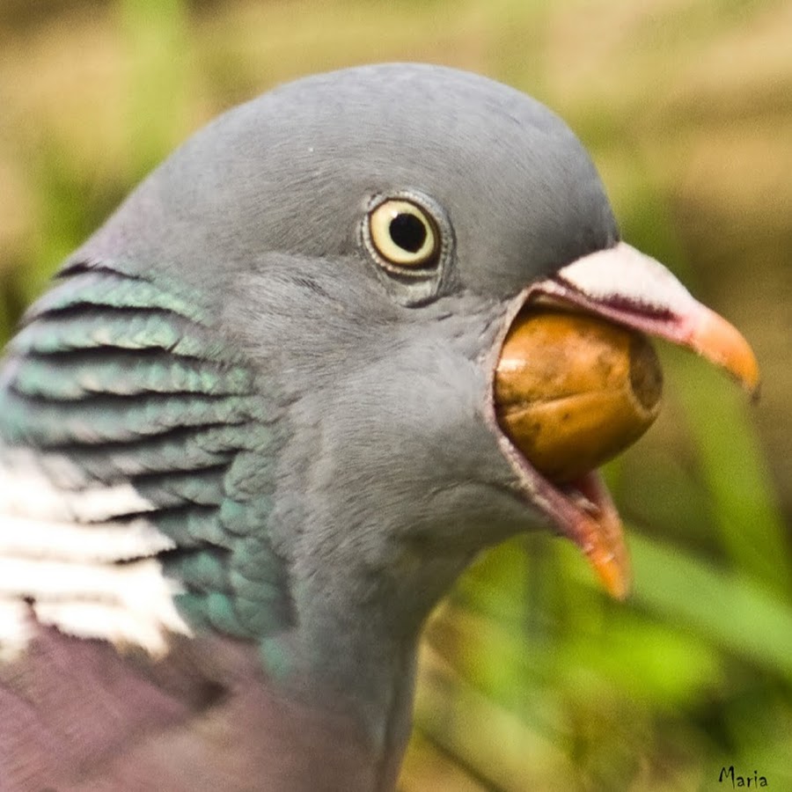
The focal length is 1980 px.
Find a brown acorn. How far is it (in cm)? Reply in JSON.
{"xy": [574, 390], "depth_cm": 20.2}
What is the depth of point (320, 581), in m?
0.209
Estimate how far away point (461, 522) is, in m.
0.208
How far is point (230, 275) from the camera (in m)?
0.207
